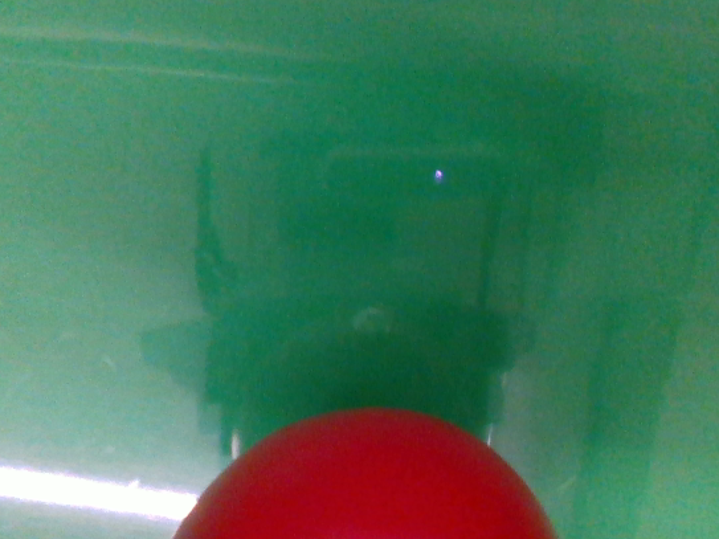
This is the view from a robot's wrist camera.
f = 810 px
Which has the larger depth value, the red fruit @ (362,515) or pixel (479,269)?
Pixel (479,269), I'd say.

